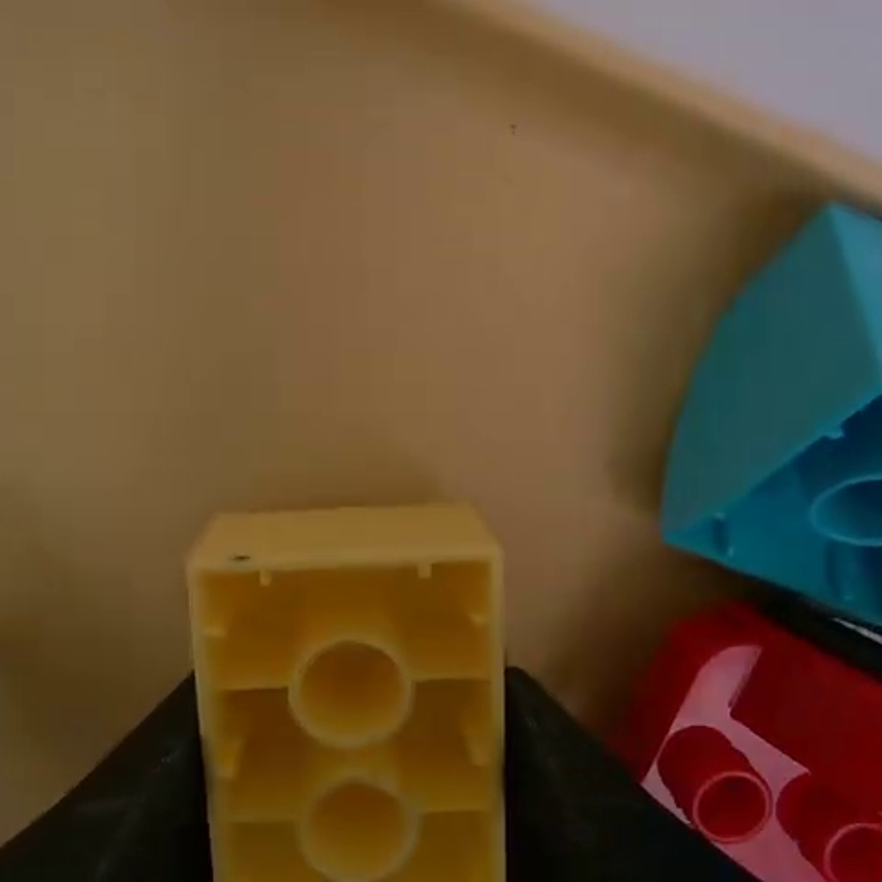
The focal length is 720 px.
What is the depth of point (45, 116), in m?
0.087
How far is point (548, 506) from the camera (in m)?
0.096
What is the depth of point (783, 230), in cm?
9.0
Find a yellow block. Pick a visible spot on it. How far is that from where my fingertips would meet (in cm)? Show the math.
Where the fingertips would meet: pixel (357, 708), depth ≈ 9.5 cm
Yellow block: pixel (351, 537), depth ≈ 8.0 cm
Forward = object depth − fingertip depth = 8.0 − 9.5 = -1.5 cm
Right of the fingertips ≈ -0.1 cm
Down from the fingertips ≈ -2.5 cm
Total distance = √(forward² + right² + down²) = √((-1.5)² + (-0.1)² + (-2.5)²) = 2.9 cm
